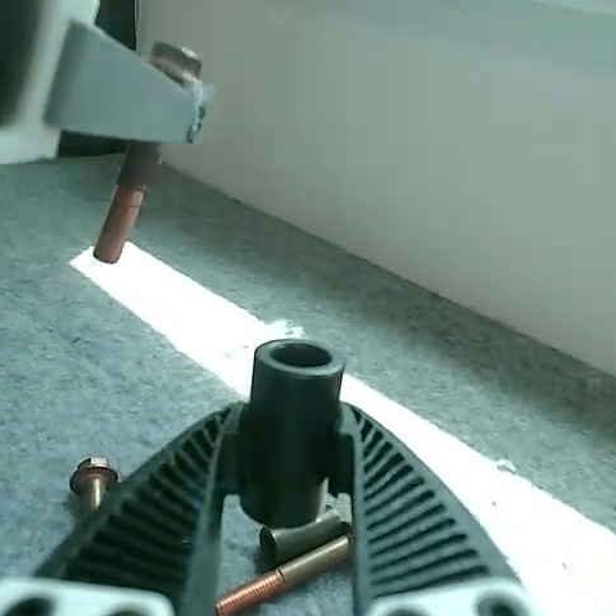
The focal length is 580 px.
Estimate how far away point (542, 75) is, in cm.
43.1
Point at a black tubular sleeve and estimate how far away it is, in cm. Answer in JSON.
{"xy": [295, 398], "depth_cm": 11.5}
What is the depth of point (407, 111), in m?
0.507
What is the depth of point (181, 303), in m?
0.439
